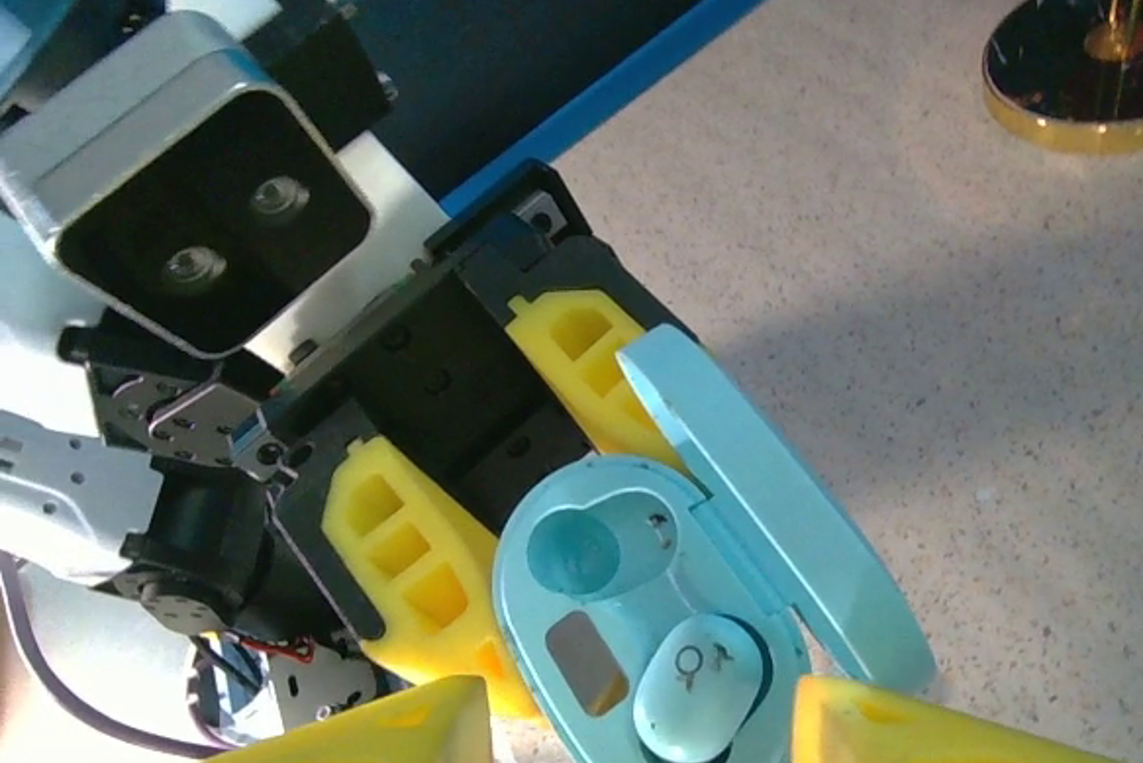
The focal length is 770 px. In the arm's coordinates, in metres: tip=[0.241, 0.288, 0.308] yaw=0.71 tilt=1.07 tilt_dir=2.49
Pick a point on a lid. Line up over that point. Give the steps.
Lid: at (816, 559)
Where the gripper would land: (703, 750)
Error right in the picture ≈ 0.022 m
Error up in the picture ≈ 0.024 m
Picture right, in the arm's axes = (cos(yaw), sin(yaw)) = (cos(0.71), sin(0.71)) = (0.758, 0.652)
Picture up, in the arm's axes = (-sin(yaw), cos(yaw)) = (-0.652, 0.758)
Move = error right × picture right + error up × picture up = 0.022 × (0.758, 0.652) + 0.024 × (-0.652, 0.758) = (0.001, 0.033) m
New position = tip + move = (0.241, 0.288) + (0.001, 0.033) = (0.242, 0.321) m
Length of the move = √(0.001² + 0.033²) = 0.033 m
Lined up before moving (within 0.02 m)? 0.033 ≥ 0.02, so no
